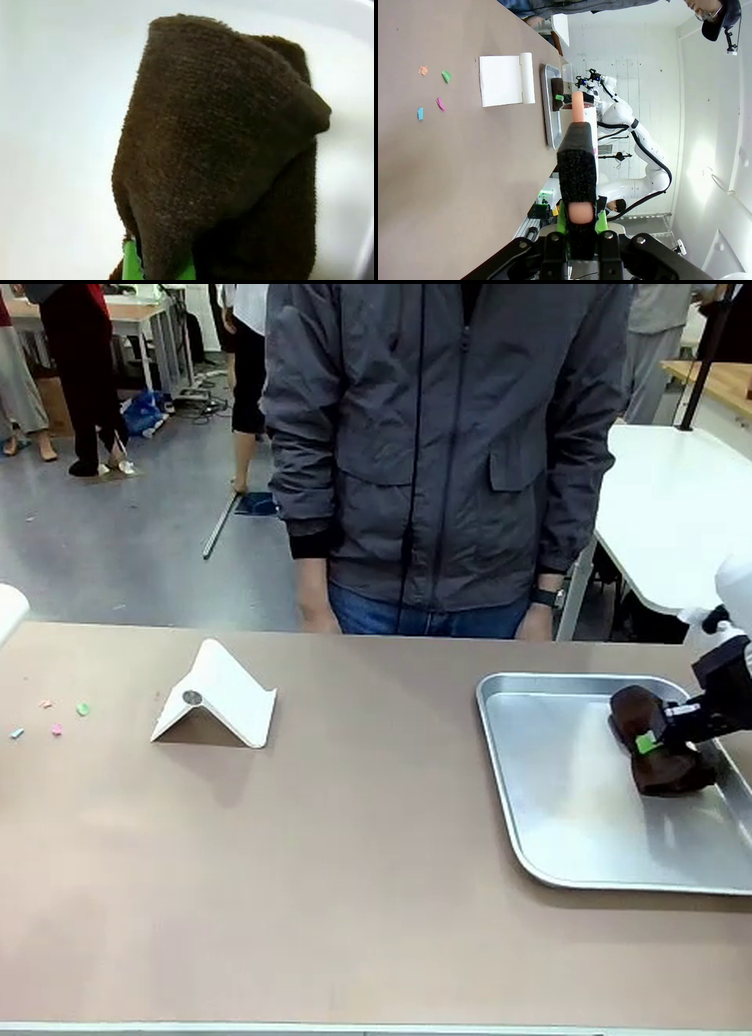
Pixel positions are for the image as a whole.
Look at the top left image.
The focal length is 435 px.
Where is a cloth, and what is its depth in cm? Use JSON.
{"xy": [220, 143], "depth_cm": 11.6}
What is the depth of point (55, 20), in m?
0.19
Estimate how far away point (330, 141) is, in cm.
15.2
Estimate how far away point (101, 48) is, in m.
0.19
